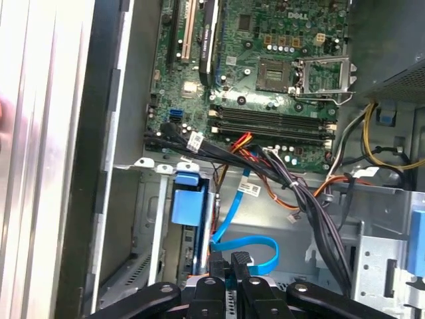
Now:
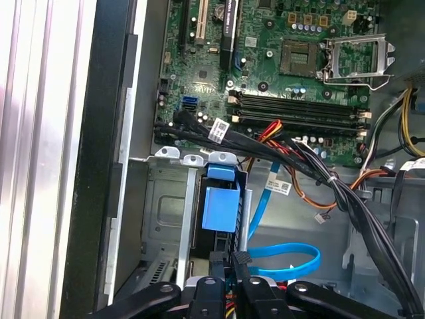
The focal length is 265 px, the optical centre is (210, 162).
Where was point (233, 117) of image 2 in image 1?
[212, 128]
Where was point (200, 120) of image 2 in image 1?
[184, 131]
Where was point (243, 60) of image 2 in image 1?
[223, 77]
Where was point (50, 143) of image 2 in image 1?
[55, 149]
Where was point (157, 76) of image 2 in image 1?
[147, 90]
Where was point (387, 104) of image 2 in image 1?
[354, 115]
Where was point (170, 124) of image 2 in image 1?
[158, 134]
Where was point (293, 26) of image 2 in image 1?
[269, 47]
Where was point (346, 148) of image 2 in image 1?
[315, 156]
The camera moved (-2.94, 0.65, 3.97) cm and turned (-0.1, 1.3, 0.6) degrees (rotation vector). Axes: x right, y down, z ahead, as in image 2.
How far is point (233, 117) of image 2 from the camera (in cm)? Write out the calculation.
Same point in image 1: (212, 128)
Lens distortion: small
Corrected for the turn = (212, 128) rotated by (0.1, -1.3, -0.6) degrees = (206, 128)
Parallax in x = 206 − 233 = -27 px
Pixels from centre = 206 − 210 = -4 px
Depth = (focal length × move right − pixels from centre × move ahead) ÷ parallax = (265 × (-2.94) − (-4) × 3.97) ÷ (-27) = (-779.1 − (-15.88)) ÷ (-27) = -763.22 ÷ (-27) = 28.3 cm
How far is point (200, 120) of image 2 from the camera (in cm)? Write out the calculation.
Same point in image 1: (184, 131)
Lens distortion: small
Corrected for the turn = (184, 131) rotated by (0.1, -1.3, -0.6) degrees = (178, 131)
Parallax in x = 178 − 200 = -22 px
Pixels from centre = 178 − 210 = -32 px
Depth = (focal length × move right − pixels from centre × move ahead) ÷ parallax = (265 × (-2.94) − (-32) × 3.97) ÷ (-22) = (-779.1 − (-127.04)) ÷ (-22) = -652.06 ÷ (-22) = 29.6 cm
